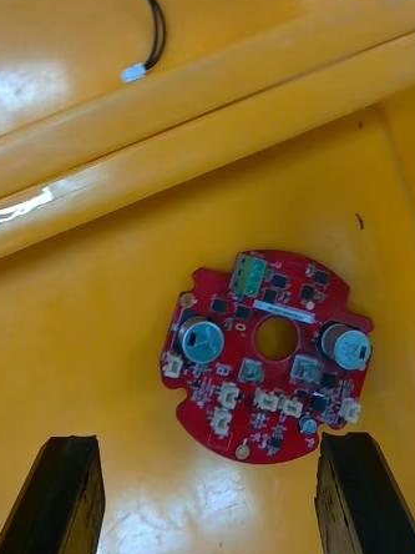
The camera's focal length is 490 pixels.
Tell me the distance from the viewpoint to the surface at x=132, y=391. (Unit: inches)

8.7

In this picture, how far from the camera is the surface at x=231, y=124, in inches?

5.3

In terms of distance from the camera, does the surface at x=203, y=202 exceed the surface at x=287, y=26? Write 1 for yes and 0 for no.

1

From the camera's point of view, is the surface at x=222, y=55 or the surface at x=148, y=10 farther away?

surface at x=148, y=10

